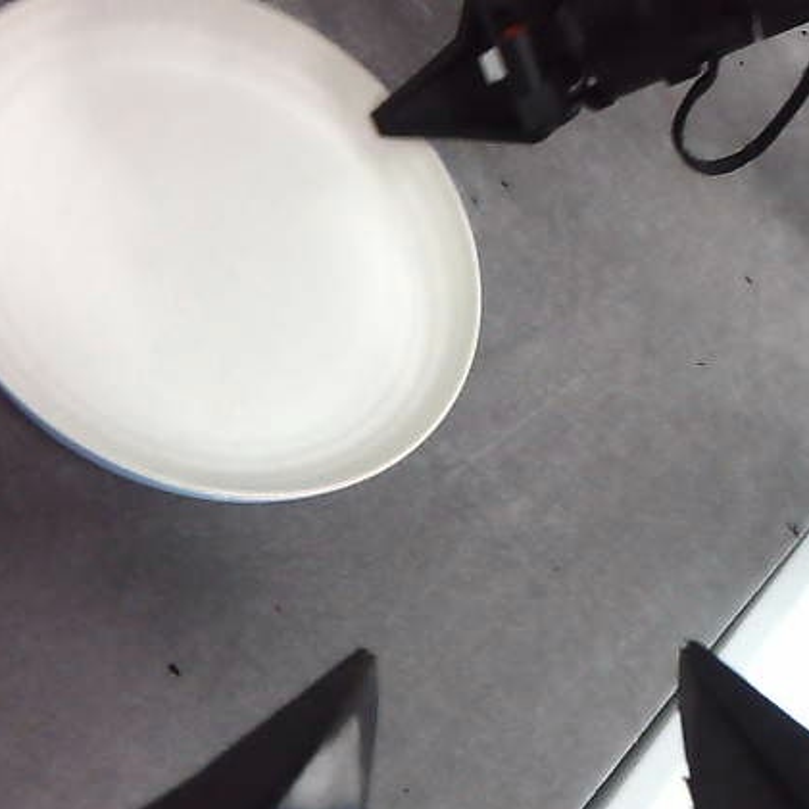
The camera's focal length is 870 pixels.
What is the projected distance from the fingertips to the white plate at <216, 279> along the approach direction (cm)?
24.9cm
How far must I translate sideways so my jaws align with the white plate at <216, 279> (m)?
Left 0.127m
